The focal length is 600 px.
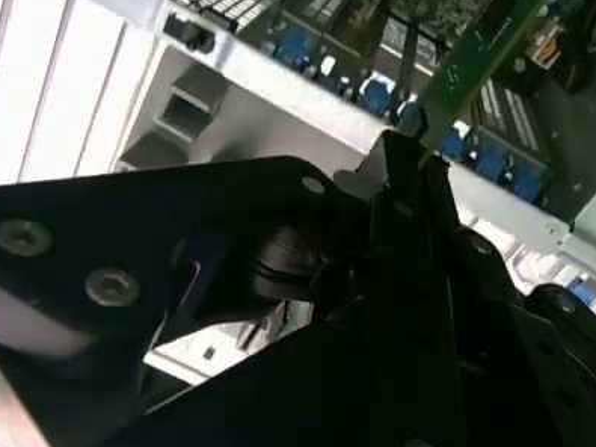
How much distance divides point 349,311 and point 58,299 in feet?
0.135

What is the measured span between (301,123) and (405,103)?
168 mm

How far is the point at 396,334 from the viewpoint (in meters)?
0.080

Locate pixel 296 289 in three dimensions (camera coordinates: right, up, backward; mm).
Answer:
(0, -12, -112)

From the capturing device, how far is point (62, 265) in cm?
7.5

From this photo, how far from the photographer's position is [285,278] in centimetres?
11.3

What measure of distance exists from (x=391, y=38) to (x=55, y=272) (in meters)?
0.279

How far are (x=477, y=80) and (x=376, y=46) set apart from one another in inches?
6.05

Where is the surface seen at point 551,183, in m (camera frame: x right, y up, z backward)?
(0.122, 0.019, -0.275)

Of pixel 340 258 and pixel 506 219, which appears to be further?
pixel 506 219

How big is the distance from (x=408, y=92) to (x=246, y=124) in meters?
0.184

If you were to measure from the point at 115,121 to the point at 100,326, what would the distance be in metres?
0.410

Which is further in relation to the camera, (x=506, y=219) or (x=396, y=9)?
(x=396, y=9)

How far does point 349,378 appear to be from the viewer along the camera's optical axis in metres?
0.078

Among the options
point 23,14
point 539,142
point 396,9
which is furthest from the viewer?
point 23,14

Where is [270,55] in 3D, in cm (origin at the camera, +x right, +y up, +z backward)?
(-1.1, 6.9, -24.6)

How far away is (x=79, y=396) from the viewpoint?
0.238 feet

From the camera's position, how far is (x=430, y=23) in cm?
35.5

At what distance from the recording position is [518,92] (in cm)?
35.8

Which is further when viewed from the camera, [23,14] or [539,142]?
[23,14]

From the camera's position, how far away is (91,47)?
42.7 cm

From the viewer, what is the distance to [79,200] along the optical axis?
8.6 cm

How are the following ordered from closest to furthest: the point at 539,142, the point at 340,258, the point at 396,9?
the point at 340,258 < the point at 539,142 < the point at 396,9
